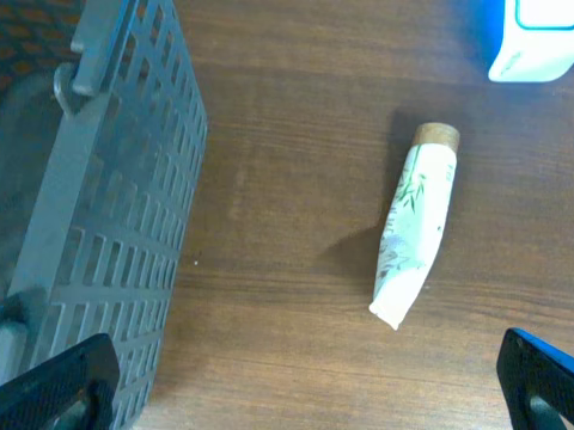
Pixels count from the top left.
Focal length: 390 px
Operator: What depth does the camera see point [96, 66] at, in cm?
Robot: 17.3
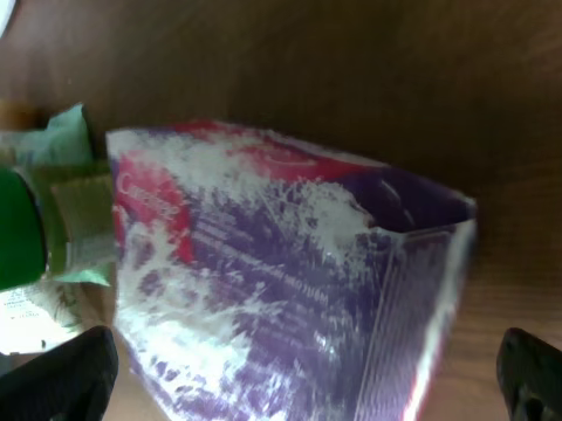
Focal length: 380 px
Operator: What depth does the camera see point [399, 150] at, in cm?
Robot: 13.2
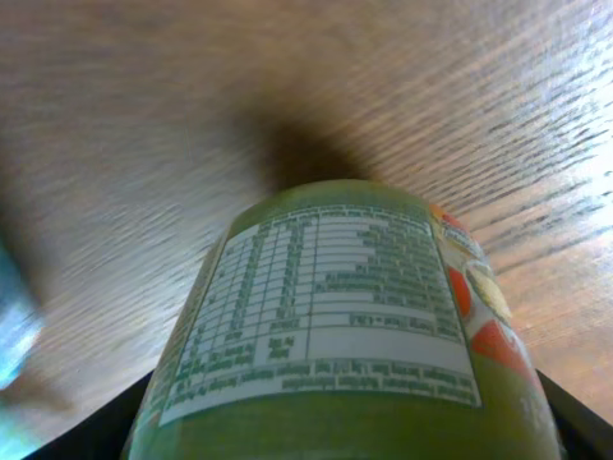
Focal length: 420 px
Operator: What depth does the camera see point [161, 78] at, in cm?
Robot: 9.6
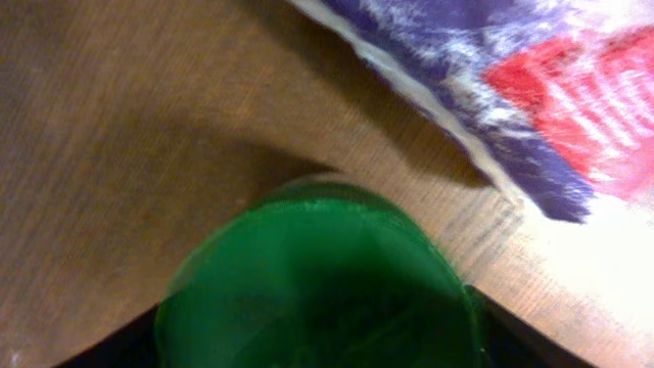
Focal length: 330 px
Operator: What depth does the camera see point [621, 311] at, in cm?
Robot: 15.8
